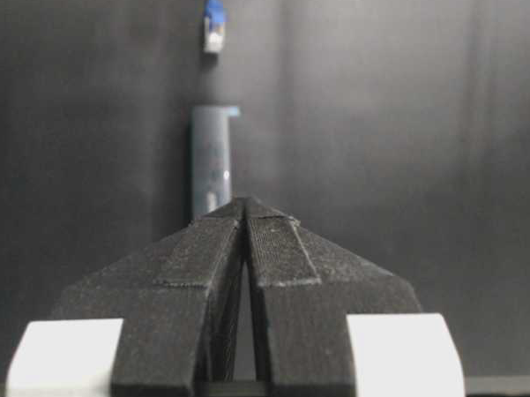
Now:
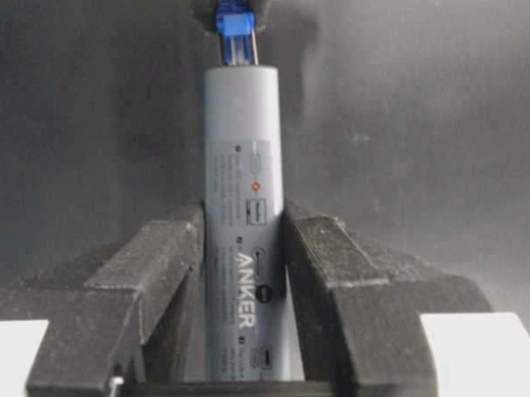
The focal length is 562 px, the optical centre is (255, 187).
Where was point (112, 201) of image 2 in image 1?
[132, 157]
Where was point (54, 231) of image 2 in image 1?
[89, 173]
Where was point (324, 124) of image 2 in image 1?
[277, 125]
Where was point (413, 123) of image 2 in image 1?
[334, 130]
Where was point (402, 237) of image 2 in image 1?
[325, 202]
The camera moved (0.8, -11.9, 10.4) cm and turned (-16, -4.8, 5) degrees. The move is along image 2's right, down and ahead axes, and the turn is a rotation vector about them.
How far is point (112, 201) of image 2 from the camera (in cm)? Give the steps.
Same point in image 1: (132, 157)
Lens distortion: small
With the camera's turn undone = (132, 157) rotated by (16, 4.8, -5) degrees = (166, 4)
Shift in y = 4 - 201 = -197 px
Pixels from centre = 4 - 187 = -183 px
Depth = (focal length * move down - pixels from centre * move ahead) / shift = (562 * (-11.9) - (-183) * 10.4) / (-197) = (-6687.8 - (-1903.2)) / (-197) = -4784.6 / (-197) = 24.3 cm
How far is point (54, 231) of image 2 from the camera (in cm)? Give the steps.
Same point in image 1: (89, 173)
Lens distortion: small
With the camera's turn undone = (89, 173) rotated by (16, 4.8, -5) degrees = (126, 26)
Shift in y = 26 - 231 = -205 px
Pixels from centre = 26 - 187 = -161 px
Depth = (focal length * move down - pixels from centre * move ahead) / shift = (562 * (-11.9) - (-161) * 10.4) / (-205) = (-6687.8 - (-1674.4)) / (-205) = -5013.4 / (-205) = 24.5 cm
